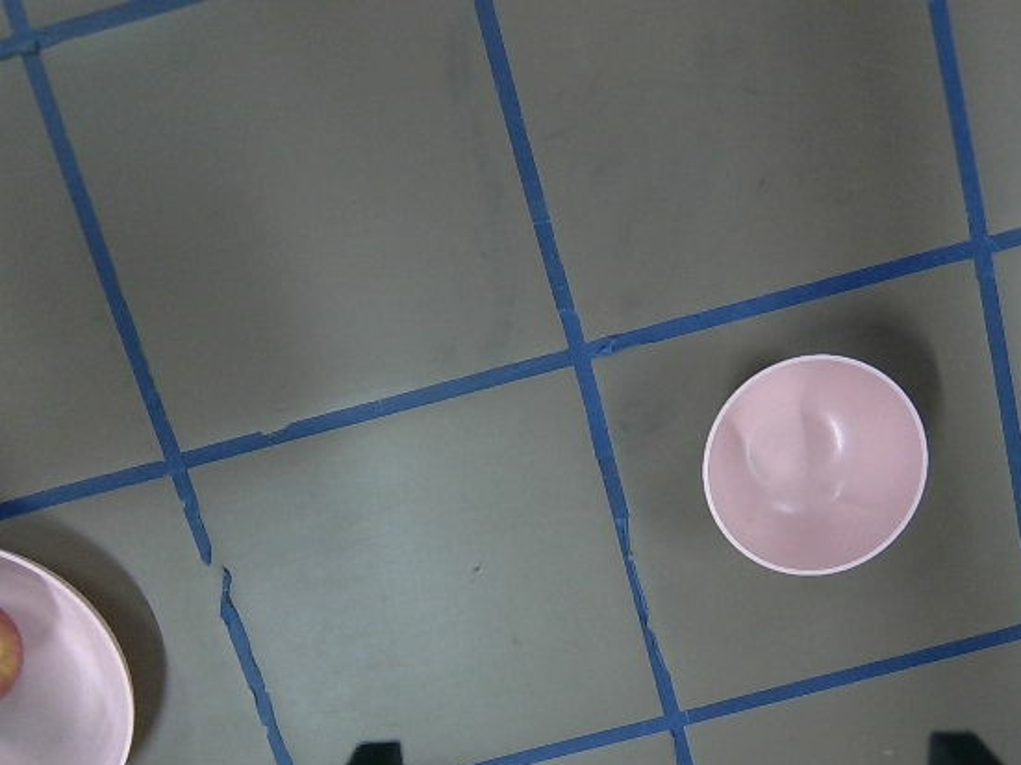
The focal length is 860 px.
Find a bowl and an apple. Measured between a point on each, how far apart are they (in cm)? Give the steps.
Bowl: at (818, 445), depth ≈ 50.7 cm
Apple: at (10, 638), depth ≈ 50.0 cm
Gap across the image ≈ 48.6 cm
Depth gap = 50.7 - 50.0 = 0.7 cm
Total distance = sqrt(gap across the image^2 + depth gap^2) = sqrt(48.6^2 + 0.7^2) = 48.6 cm
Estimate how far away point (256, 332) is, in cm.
49.0
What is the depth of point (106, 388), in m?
0.493
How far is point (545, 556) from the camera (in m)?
0.521
